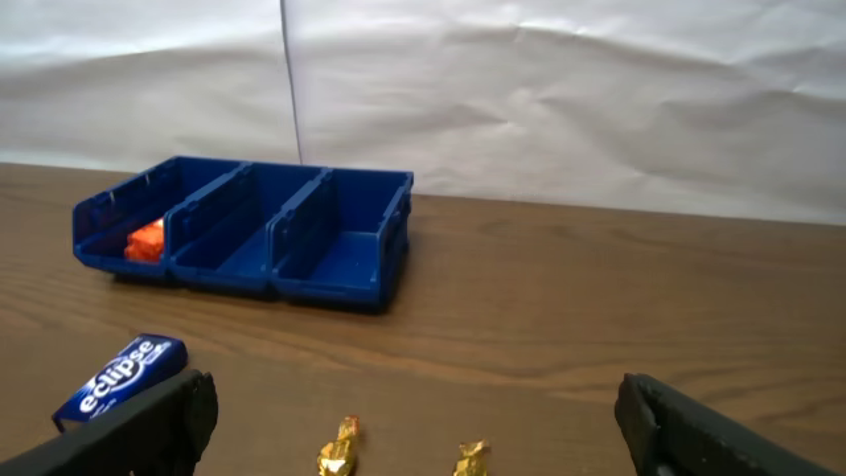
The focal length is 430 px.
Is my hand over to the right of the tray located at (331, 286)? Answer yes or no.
yes
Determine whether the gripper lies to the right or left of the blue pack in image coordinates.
right
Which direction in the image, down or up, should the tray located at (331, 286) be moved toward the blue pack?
down
